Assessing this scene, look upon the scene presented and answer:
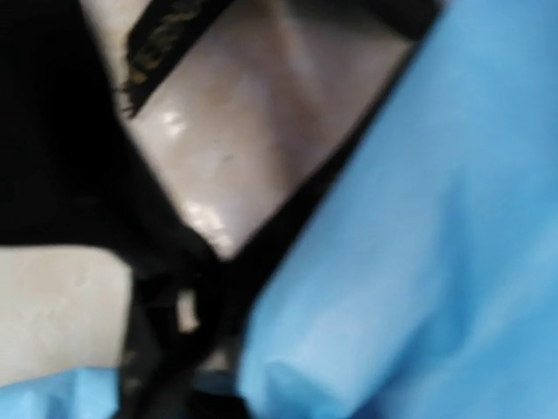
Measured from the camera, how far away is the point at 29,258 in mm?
179

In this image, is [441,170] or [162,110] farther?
[162,110]

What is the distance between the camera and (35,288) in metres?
0.176

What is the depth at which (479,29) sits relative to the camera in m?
0.090

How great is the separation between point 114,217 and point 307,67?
3.97 inches

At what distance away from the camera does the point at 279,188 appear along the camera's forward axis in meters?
0.148

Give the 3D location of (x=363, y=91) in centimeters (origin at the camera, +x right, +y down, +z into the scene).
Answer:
(2.9, -3.9, 14.2)

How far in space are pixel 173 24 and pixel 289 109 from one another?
0.053 meters

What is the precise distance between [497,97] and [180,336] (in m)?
0.090

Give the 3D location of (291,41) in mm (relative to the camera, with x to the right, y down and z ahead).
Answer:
(6, -59, 151)

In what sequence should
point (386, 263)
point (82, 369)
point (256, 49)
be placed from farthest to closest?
1. point (256, 49)
2. point (82, 369)
3. point (386, 263)

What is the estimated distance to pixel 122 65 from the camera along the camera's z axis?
166mm

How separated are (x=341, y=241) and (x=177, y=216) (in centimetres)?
3.4

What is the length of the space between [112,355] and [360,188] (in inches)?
4.84

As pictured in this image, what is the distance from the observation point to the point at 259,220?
149mm

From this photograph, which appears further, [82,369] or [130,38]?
[130,38]

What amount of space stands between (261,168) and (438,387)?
90 mm

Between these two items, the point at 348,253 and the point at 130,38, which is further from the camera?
the point at 130,38

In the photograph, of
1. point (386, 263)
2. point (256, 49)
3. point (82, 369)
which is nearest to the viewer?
point (386, 263)

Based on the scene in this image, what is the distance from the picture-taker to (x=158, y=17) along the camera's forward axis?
149mm

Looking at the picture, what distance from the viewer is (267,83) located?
5.99 inches

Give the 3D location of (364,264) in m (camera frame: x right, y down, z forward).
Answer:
(0.017, 0.011, 0.084)

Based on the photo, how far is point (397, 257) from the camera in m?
0.082
